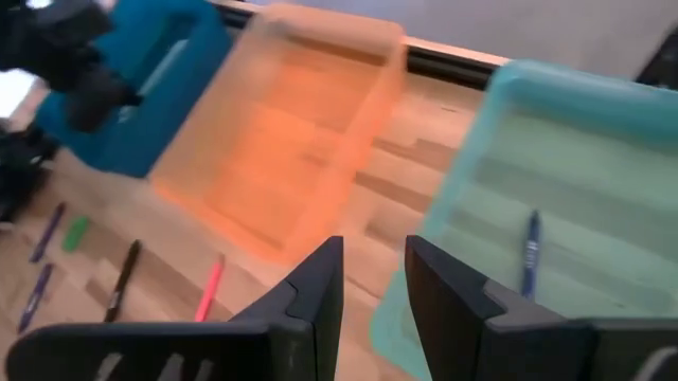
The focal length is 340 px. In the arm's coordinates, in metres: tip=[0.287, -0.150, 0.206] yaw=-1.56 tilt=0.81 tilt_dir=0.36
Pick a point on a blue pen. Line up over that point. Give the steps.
Blue pen: pixel (530, 254)
Going straight down, the gripper lands at: (443, 302)
Gap right in the picture: about 0.074 m
Gap up in the picture: about 0.036 m
Picture right, in the arm's axes = (cos(yaw), sin(yaw)) = (cos(-1.56), sin(-1.56)) = (0.011, -1.000)
Picture up, in the arm's axes = (-sin(yaw), cos(yaw)) = (1.000, 0.011)
Move = gap right * picture right + gap up * picture up = 0.074 * (0.011, -1.000) + 0.036 * (1.000, 0.011) = (0.037, -0.074) m
Target = tip + move = (0.287, -0.150) + (0.037, -0.074) = (0.324, -0.224) m
Distance to move = sqrt(0.037^2 + (-0.074)^2) = 0.083 m
Lined up before the move (within 0.02 m)? 0.083 >= 0.02, so no
